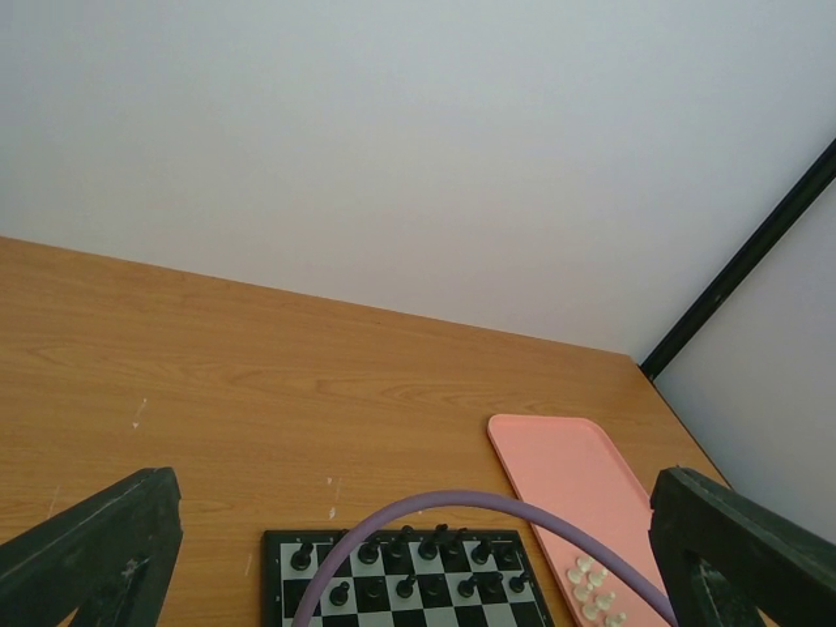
1. Relative move from jaws to the glossy checked board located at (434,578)? Give it in m. Return JSON. Positive means left and down and forward.
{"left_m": -0.018, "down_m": 0.361, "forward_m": 0.265}
